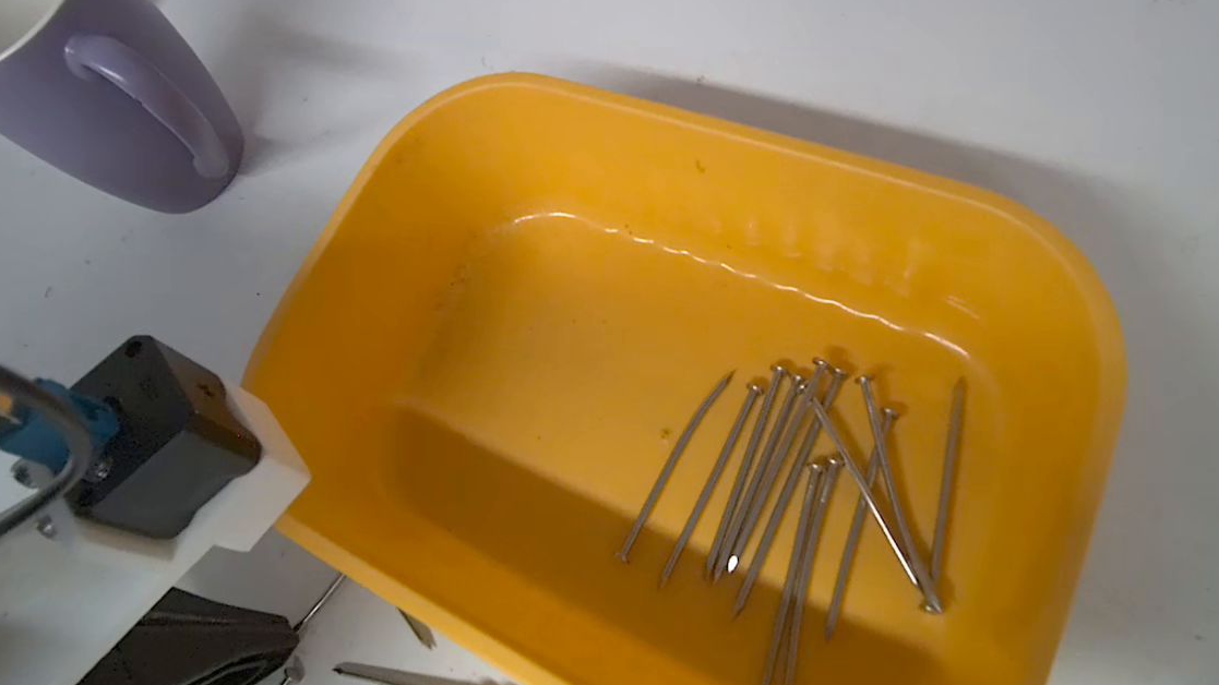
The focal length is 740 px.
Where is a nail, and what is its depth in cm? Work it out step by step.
Location: (730, 371)
Opposite edges: (619, 559), (723, 375)
Apparent size = √((723 − 619)² + (559 − 375)²) = 211 px
Physical size ≈ 7.1 cm
Distance = focal length × physical size ÷ apparent size = 740 × 7.1 ÷ 211 = 24.9 cm
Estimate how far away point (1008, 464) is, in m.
0.24
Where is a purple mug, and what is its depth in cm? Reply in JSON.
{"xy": [39, 39], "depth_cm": 26.7}
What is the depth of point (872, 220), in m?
0.23
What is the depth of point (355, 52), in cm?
37.7
